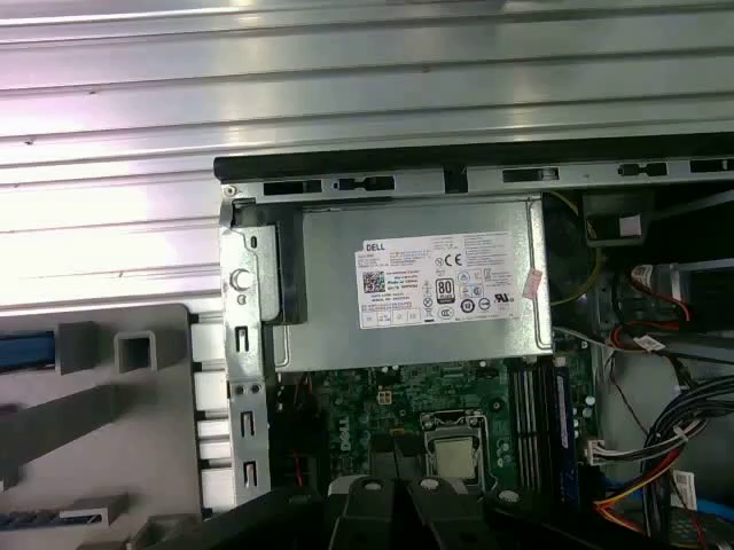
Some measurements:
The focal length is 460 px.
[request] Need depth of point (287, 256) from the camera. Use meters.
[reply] 0.208 meters from the camera.
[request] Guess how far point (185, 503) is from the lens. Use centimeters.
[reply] It's 36.0 centimeters away.
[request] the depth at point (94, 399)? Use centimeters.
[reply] Its depth is about 33.6 centimeters.
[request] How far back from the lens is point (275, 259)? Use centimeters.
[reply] Roughly 20.7 centimeters.
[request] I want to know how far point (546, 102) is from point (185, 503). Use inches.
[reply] Straight line: 17.6 inches.
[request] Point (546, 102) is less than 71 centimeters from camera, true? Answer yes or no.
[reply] Yes
